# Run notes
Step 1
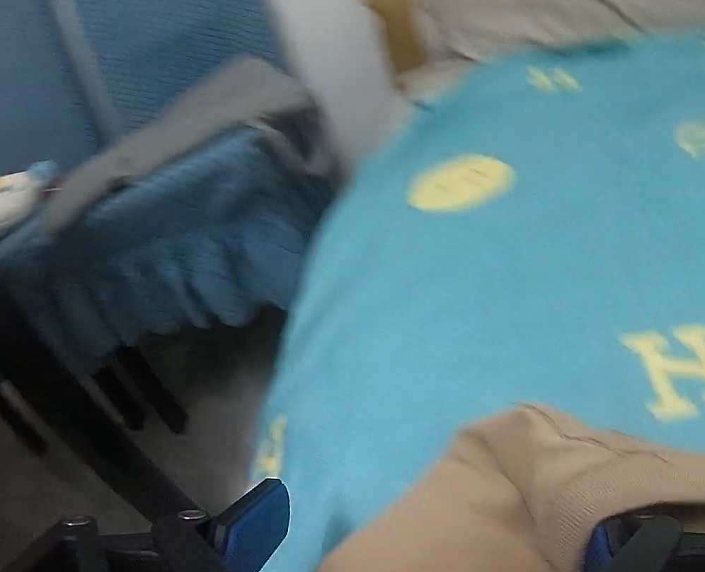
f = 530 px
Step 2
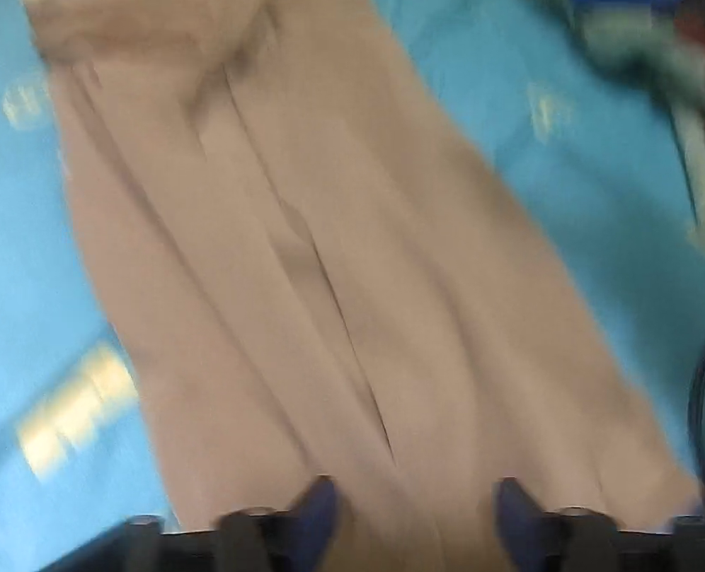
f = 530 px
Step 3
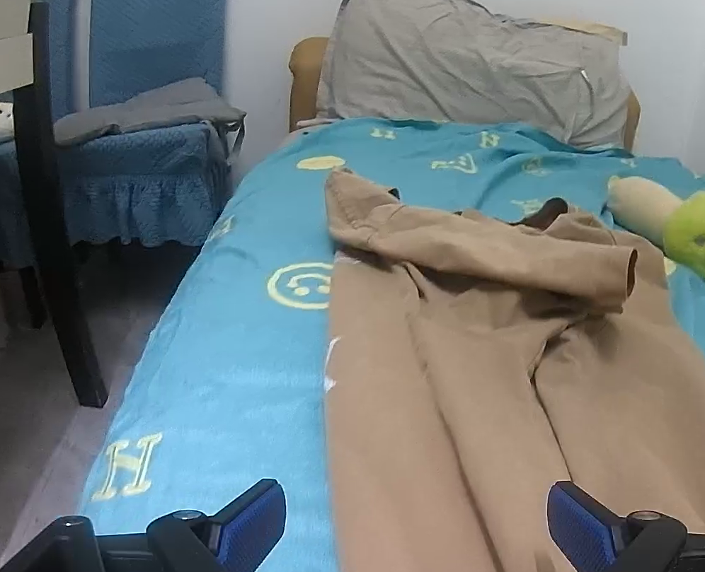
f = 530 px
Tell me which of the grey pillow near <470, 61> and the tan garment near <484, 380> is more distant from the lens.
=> grey pillow
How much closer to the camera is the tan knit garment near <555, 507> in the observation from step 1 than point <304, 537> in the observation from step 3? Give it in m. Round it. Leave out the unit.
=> 0.11
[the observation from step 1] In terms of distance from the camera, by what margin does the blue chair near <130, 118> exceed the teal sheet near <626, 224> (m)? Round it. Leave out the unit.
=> 0.65
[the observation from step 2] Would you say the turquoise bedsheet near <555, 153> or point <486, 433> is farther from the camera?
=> turquoise bedsheet near <555, 153>
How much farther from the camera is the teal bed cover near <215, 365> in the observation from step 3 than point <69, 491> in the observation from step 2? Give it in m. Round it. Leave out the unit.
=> 0.13
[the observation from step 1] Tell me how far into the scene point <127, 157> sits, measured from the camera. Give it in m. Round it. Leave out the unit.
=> 0.62
